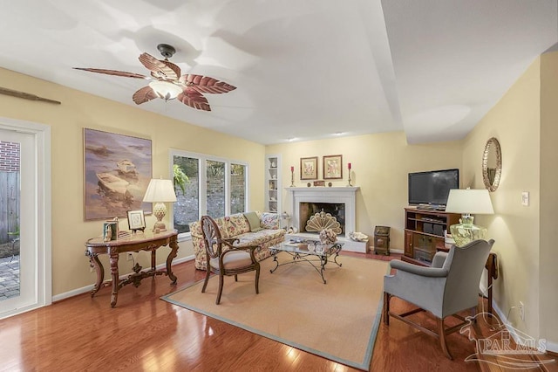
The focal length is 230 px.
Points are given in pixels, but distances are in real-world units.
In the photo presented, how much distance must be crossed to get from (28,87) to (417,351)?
475 cm

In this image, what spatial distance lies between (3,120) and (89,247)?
1.59 metres

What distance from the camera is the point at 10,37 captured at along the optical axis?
1.98 m

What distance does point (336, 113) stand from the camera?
3.84 metres

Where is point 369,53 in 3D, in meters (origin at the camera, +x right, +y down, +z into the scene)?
(0.83, -1.21, 2.13)

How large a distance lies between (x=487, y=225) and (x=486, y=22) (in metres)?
2.67

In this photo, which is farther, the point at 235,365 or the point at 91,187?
the point at 91,187

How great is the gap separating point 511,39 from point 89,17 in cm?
299

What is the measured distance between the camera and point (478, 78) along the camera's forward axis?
2127mm

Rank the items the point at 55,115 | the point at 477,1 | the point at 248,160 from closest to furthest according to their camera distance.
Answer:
the point at 477,1, the point at 55,115, the point at 248,160

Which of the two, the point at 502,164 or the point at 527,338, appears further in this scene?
the point at 502,164

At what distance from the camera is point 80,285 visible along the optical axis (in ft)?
9.93

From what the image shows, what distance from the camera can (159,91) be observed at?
208cm

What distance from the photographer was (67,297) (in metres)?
2.89

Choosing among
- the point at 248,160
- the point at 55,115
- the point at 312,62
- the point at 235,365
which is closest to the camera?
the point at 235,365

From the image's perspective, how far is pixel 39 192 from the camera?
271 cm

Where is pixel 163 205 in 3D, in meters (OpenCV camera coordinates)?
(-1.80, 0.31, 3.63)

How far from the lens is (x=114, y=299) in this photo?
2680 millimetres

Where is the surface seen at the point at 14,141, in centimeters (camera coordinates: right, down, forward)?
(-295, -49, 260)

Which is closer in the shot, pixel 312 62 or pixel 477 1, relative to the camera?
pixel 477 1

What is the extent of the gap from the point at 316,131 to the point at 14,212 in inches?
186

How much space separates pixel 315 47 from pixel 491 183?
2693 mm

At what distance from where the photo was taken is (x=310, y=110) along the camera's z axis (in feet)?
12.2
